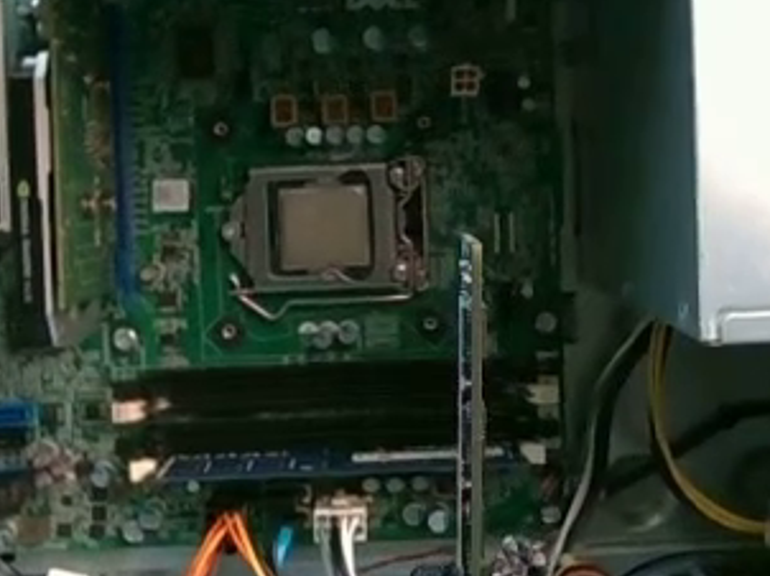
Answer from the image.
If you moved each item into the custom-cut foam slot meant for the other, which would refuse to go in, the CPU socket or the motherboard near <197, 179>?
(A) the CPU socket
(B) the motherboard
(B)
Would the motherboard near <197, 179> fit inside a box that only just holds the CPU socket?
(A) no
(B) yes
(A)
Which way should the motherboard near <197, 179> be pushed to move it toward the middle of the photo, right or left?
(A) left
(B) right
(B)
